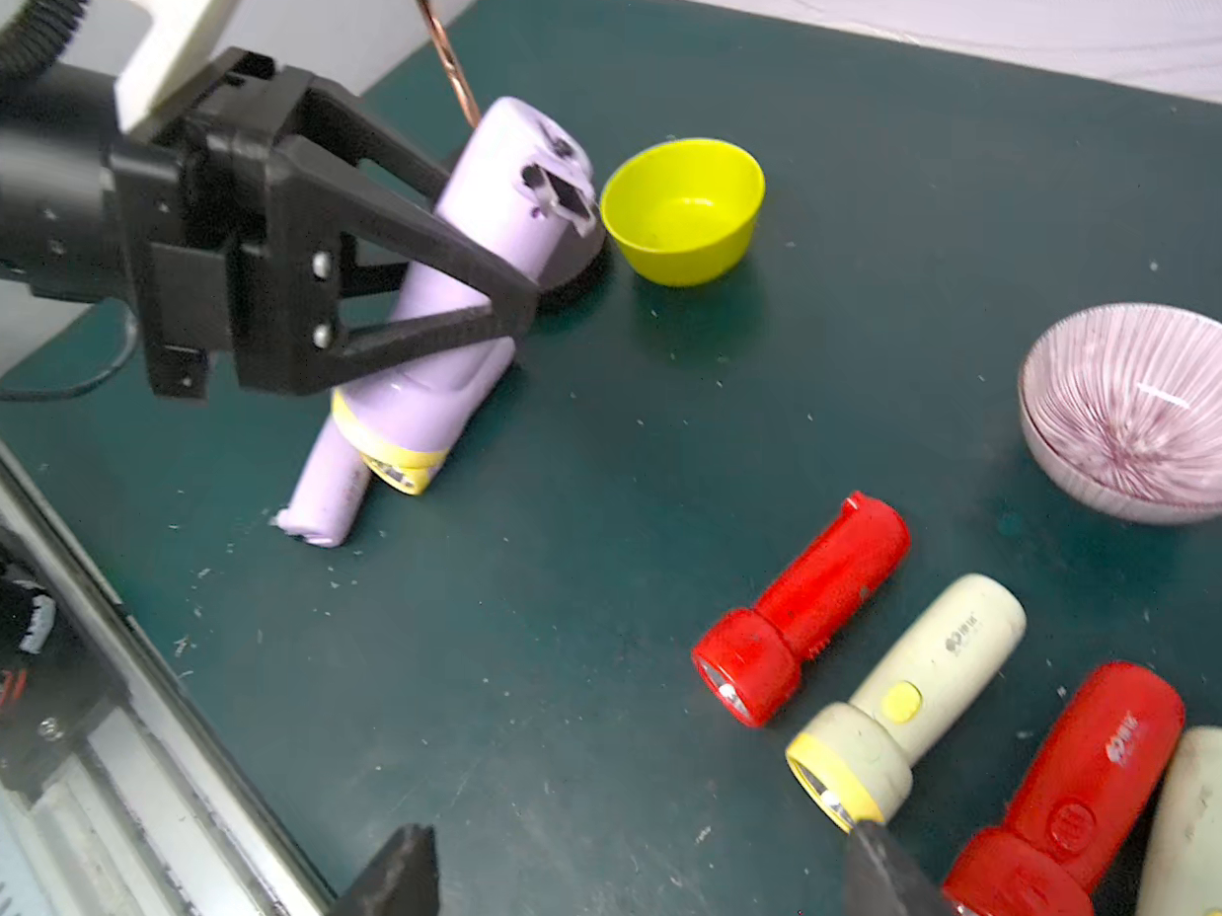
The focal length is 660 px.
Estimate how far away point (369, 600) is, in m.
0.395
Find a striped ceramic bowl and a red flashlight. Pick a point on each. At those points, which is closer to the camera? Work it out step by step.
Striped ceramic bowl: pixel (1160, 410), depth ≈ 35.0 cm
Red flashlight: pixel (752, 652), depth ≈ 30.4 cm
Compare the depths: 30.4 < 35.0
Answer: red flashlight
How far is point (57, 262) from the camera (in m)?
0.184
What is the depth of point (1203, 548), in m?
0.327
